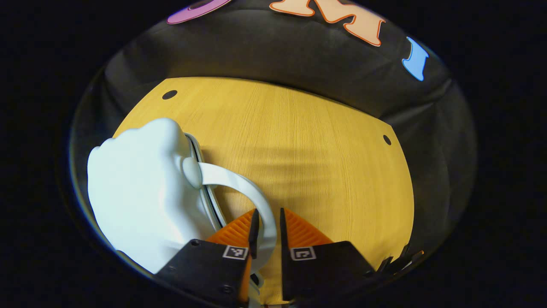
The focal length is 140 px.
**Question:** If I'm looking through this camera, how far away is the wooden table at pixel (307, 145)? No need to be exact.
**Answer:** 322 millimetres

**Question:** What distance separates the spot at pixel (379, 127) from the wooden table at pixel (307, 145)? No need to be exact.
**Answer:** 421 millimetres

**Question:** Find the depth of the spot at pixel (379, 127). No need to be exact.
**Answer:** 458 millimetres

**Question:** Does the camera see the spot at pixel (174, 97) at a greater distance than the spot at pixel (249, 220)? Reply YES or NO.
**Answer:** YES

